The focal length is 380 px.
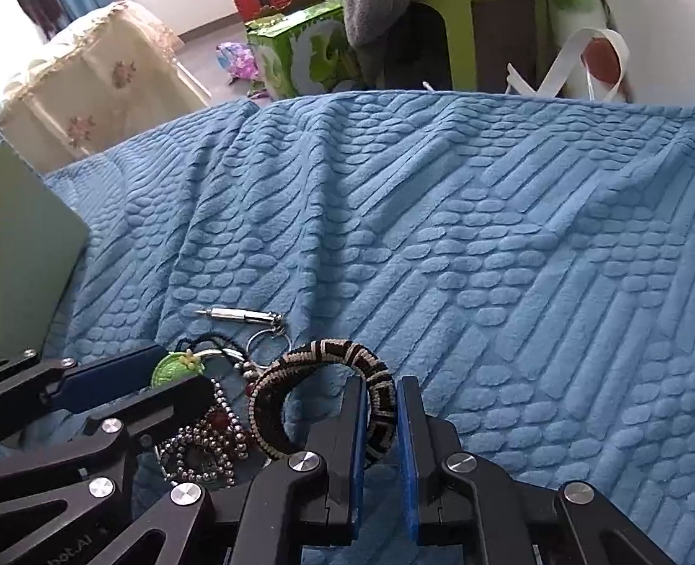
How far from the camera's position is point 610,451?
0.105m

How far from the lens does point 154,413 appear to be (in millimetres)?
115

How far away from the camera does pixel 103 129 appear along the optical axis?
51.6 centimetres

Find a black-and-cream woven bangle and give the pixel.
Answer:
(317, 372)

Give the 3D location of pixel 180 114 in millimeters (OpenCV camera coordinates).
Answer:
(-358, -354, 697)

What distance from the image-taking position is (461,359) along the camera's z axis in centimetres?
13.9

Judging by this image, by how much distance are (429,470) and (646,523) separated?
0.341ft

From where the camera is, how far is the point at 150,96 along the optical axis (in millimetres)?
617

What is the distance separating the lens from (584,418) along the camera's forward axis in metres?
0.116

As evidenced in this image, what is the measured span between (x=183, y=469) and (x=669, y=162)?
0.990 feet

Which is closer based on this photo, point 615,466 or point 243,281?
point 615,466

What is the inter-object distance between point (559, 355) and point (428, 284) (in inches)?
2.46

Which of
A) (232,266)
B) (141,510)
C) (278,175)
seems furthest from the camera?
(278,175)

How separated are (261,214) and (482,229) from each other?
0.367ft

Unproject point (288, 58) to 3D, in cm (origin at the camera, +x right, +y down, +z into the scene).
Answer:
(-10.8, -38.7, 57.5)

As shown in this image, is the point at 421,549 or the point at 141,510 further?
the point at 141,510

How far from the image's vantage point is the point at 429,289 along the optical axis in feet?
0.516

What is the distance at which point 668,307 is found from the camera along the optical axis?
0.125 m
